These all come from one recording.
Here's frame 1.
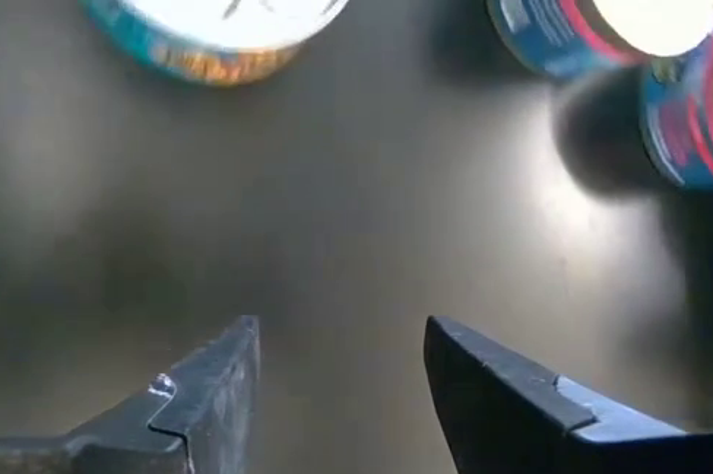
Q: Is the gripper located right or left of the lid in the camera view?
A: left
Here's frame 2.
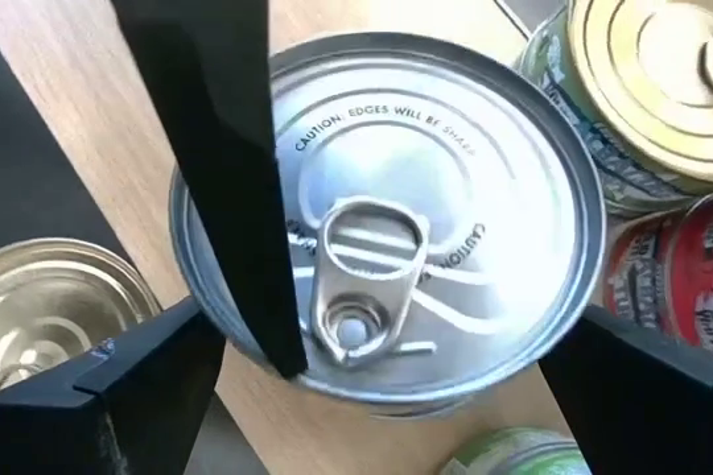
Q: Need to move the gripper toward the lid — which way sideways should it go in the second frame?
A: left
